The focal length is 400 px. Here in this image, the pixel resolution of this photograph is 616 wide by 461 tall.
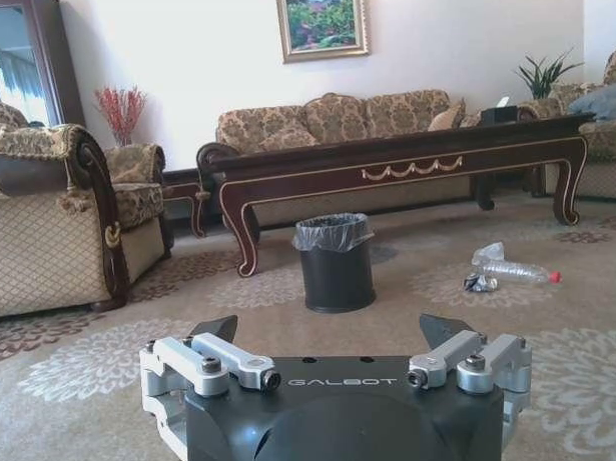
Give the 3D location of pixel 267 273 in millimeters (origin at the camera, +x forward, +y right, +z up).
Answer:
(1704, -172, -186)

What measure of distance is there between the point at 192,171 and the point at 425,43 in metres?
2.491

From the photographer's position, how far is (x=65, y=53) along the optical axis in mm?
3211

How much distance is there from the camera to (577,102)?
233.3 centimetres

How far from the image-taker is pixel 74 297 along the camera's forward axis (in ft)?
4.581

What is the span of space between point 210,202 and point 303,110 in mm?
1116

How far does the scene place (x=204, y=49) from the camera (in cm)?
344.5

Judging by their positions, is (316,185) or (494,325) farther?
(316,185)

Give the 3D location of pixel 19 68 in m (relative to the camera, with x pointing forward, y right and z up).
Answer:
(2.980, -2.186, 1.231)

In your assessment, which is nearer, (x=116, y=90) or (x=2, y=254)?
(x=2, y=254)

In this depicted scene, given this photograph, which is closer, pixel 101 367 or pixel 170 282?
pixel 101 367

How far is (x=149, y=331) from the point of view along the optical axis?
119.8 cm

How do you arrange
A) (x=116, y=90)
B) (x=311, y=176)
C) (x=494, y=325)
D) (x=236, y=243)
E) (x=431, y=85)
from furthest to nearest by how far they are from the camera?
1. (x=431, y=85)
2. (x=116, y=90)
3. (x=236, y=243)
4. (x=311, y=176)
5. (x=494, y=325)

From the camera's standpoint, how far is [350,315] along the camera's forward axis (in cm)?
112.7

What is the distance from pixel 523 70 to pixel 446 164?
104.41 inches

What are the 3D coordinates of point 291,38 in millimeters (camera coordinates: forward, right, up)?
(3509, -142, 1713)

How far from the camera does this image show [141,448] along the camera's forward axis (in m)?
0.668

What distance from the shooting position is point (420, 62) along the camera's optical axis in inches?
144.98

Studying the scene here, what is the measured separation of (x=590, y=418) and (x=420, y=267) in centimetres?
91.0

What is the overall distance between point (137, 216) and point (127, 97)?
2187mm

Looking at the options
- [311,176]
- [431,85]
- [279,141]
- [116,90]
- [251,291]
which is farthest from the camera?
[431,85]

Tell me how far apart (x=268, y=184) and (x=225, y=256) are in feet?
2.191

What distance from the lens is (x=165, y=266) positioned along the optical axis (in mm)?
2097
